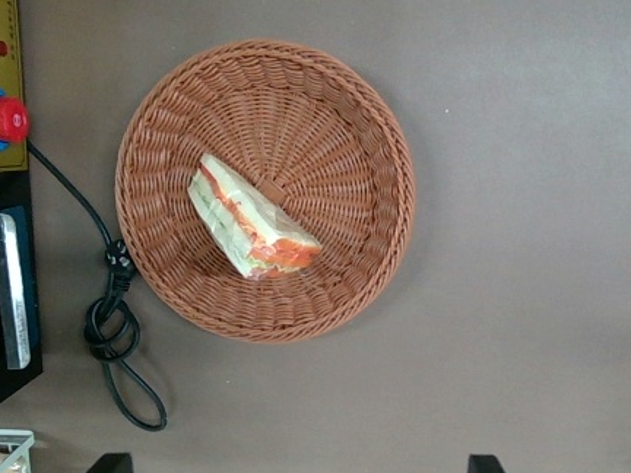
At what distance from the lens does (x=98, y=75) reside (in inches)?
24.09

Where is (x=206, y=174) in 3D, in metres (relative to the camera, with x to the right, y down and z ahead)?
(-0.107, -0.060, 0.574)

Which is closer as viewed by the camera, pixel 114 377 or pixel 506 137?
pixel 506 137

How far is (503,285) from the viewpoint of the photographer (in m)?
0.613

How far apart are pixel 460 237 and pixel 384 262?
10.3 centimetres

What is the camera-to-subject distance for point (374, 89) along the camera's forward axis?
23.35 inches

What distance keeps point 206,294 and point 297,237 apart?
13.2 centimetres

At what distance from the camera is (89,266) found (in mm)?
644

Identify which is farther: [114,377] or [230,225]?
[114,377]

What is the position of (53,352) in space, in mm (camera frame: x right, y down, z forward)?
(-303, 136, 663)

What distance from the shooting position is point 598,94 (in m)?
0.576

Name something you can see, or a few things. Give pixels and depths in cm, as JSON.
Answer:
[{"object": "basket", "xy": [314, 107], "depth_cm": 58.4}, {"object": "sandwich", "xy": [249, 221], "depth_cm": 51.4}]

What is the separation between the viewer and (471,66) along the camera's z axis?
0.582 metres

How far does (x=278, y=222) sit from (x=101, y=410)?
338 mm

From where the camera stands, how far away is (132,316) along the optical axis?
64.1 centimetres

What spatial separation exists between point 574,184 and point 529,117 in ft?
0.284

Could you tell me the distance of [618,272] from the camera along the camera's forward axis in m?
0.601

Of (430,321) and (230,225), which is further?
(430,321)
